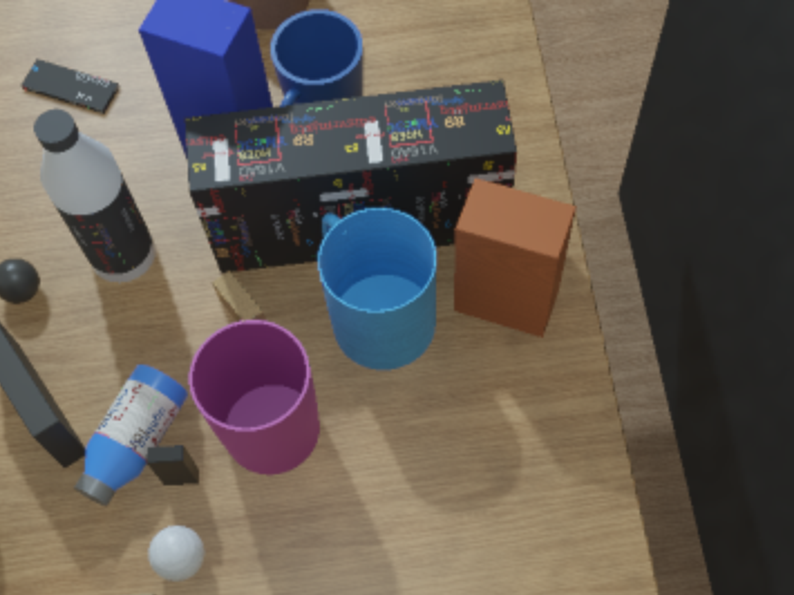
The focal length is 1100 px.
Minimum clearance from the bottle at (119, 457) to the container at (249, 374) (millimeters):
30
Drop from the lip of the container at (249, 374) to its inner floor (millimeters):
111
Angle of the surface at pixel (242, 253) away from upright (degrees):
0
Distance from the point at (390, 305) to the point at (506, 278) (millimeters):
125
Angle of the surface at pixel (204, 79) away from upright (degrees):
0
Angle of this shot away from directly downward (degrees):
27
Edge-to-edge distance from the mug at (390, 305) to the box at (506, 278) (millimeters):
16
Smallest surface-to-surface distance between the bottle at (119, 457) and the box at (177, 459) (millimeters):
9
